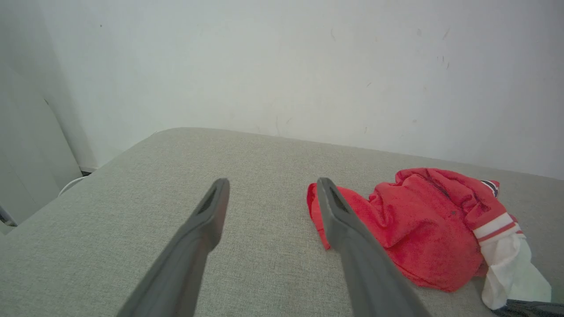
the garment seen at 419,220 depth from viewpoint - 8 in
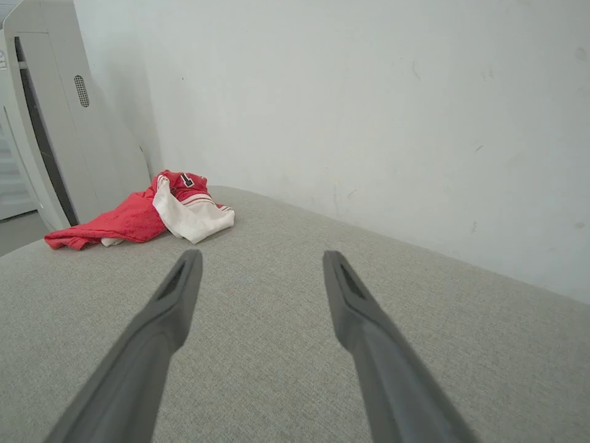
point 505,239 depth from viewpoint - 20 in
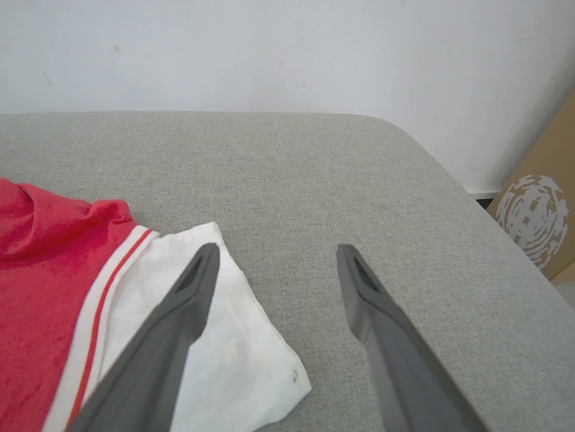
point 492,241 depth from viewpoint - 11 in
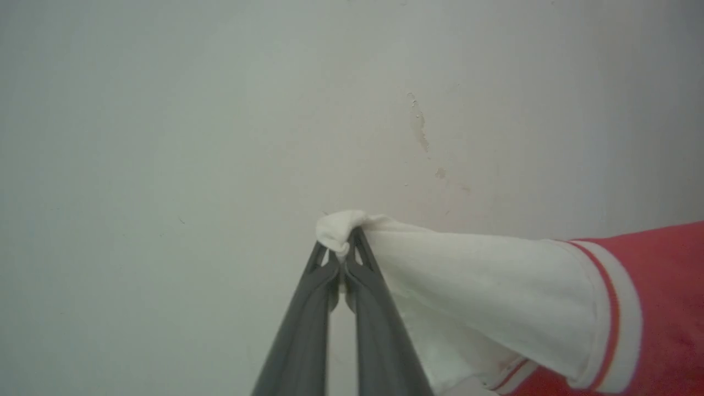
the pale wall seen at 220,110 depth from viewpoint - 14 in
